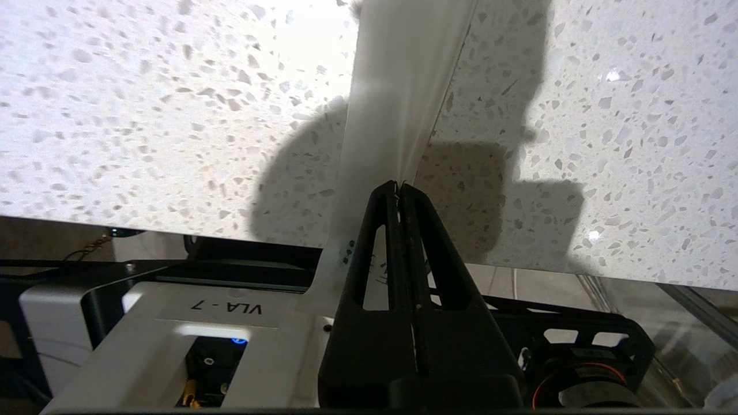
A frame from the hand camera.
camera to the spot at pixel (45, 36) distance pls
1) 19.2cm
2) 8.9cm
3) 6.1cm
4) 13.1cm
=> 4) 13.1cm
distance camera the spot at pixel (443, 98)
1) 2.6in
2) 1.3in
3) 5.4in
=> 3) 5.4in
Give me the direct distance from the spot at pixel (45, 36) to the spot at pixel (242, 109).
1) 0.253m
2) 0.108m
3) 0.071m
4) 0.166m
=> 3) 0.071m
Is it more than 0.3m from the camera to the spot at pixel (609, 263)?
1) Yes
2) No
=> 2) No
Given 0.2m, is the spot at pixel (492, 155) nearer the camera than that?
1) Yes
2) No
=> 1) Yes
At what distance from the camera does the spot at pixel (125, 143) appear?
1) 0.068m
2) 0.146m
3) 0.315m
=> 2) 0.146m
